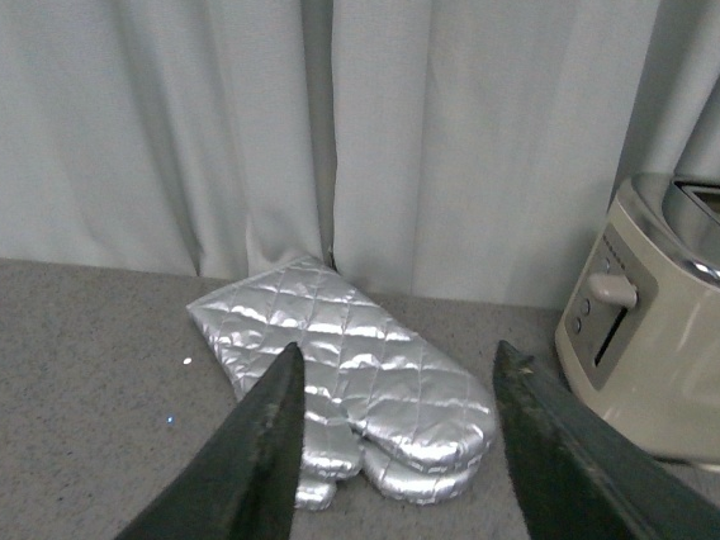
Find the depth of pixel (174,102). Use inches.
About 18.3 in.
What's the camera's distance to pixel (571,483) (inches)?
About 2.9 in.
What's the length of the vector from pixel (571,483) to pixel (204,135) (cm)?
About 48.1 cm.
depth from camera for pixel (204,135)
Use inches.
About 19.2 in.
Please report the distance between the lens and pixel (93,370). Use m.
About 0.439 m.
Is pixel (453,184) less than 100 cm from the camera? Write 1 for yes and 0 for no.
1
